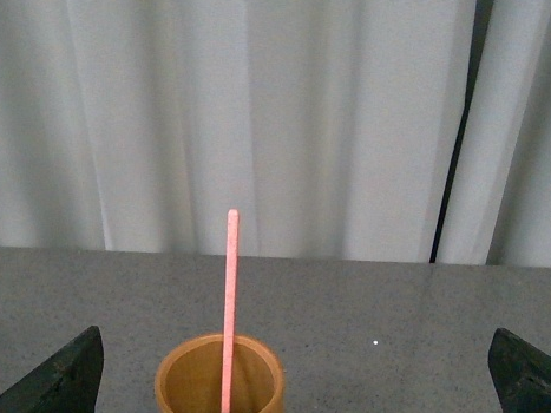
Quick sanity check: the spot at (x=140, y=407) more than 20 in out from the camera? no
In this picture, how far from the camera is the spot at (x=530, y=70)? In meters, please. 0.529 m
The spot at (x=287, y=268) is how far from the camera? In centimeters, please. 63.0 cm
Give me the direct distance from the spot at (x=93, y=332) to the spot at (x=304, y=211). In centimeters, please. 55.8 cm
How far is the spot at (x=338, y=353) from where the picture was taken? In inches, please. 19.2 in
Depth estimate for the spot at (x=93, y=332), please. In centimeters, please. 9.4 cm
